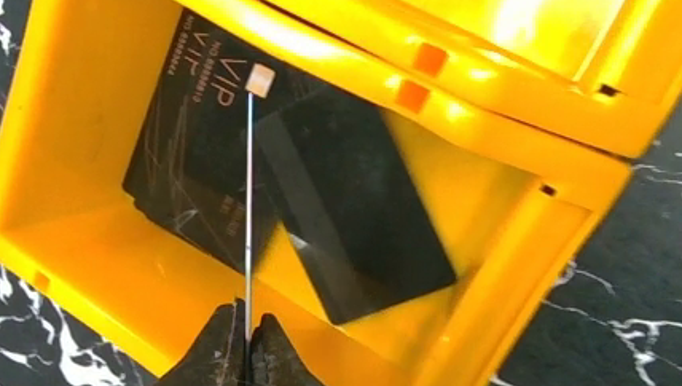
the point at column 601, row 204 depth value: 20.6cm
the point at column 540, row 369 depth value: 25.3cm
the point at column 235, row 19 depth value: 18.7cm
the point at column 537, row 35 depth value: 23.4cm
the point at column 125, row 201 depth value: 29.2cm
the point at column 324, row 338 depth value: 26.5cm
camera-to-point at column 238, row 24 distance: 18.7cm
